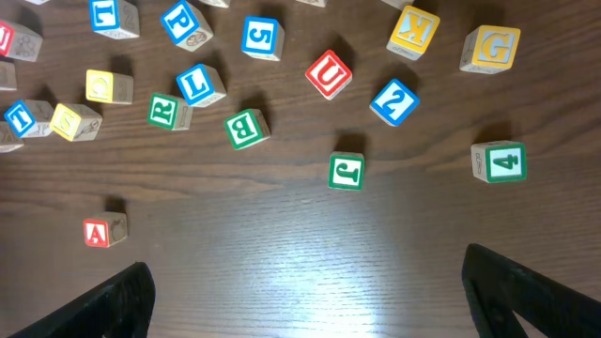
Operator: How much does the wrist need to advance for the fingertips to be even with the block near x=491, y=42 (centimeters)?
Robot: 18.5 centimeters
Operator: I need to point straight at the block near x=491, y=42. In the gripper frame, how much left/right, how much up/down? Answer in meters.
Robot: right: 0.151 meters, then up: 0.062 meters
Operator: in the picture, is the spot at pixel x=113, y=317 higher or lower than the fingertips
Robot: lower
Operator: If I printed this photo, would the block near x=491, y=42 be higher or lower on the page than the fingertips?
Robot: higher
